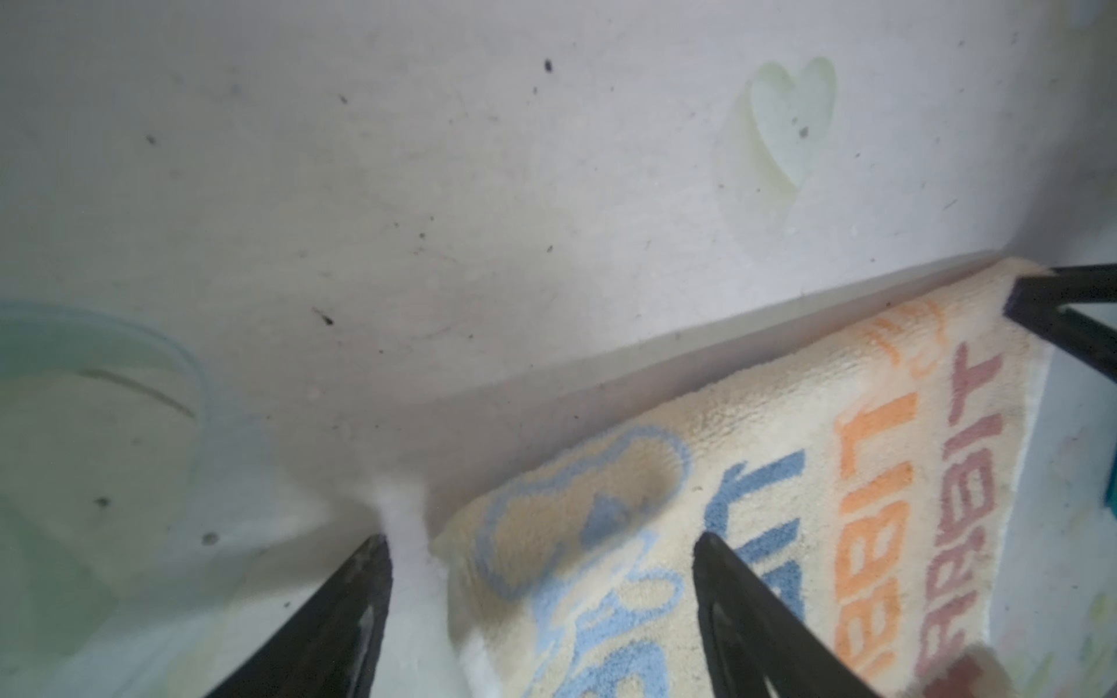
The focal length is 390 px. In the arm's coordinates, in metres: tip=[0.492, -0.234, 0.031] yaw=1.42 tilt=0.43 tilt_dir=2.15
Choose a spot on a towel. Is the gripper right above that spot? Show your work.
Towel: pixel (843, 459)
Where the gripper would land: (541, 562)
Error right in the image ≈ 0.119 m
Error up in the image ≈ 0.000 m
Image right, in the arm's axes = (cos(yaw), sin(yaw)) = (cos(1.42), sin(1.42)) = (0.150, 0.989)
Image up, in the arm's axes = (-sin(yaw), cos(yaw)) = (-0.989, 0.150)
Move = error right × image right + error up × image up = 0.119 × (0.150, 0.989) + 0.000 × (-0.989, 0.150) = (0.018, 0.118) m
New position = tip + move = (0.492, -0.234) + (0.018, 0.118) = (0.510, -0.116) m
Distance to move = √(0.018² + 0.118²) = 0.119 m
Lined up (within 0.02 m)? 0.119 ≥ 0.02, so no
